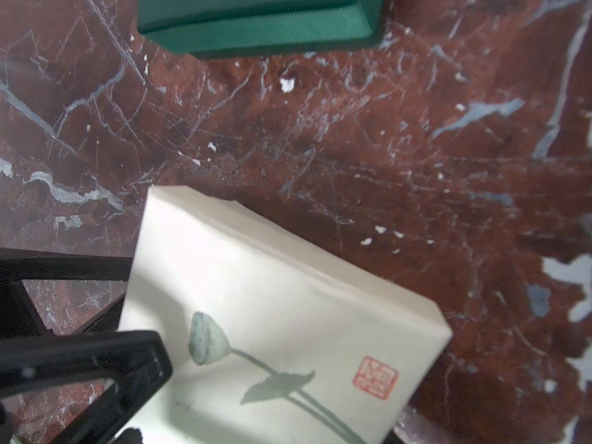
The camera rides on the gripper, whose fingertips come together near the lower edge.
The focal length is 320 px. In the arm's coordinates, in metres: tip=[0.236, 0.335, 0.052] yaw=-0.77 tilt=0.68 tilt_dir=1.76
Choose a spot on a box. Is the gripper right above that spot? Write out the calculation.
Box: pixel (268, 330)
Spot straight below the gripper: (256, 441)
Gap right in the image ≈ 0.005 m
Gap up in the image ≈ 0.034 m
Image right, in the arm's axes = (cos(yaw), sin(yaw)) = (cos(-0.77), sin(-0.77)) = (0.718, -0.696)
Image up, in the arm's axes = (-sin(yaw), cos(yaw)) = (0.696, 0.718)
Move = gap right × image right + gap up × image up = 0.005 × (0.718, -0.696) + 0.034 × (0.696, 0.718) = (0.027, 0.021) m
Target = tip + move = (0.236, 0.335) + (0.027, 0.021) = (0.263, 0.356) m
Length of the move = √(0.027² + 0.021²) = 0.034 m
Lined up (within 0.02 m)? 0.034 ≥ 0.02, so no
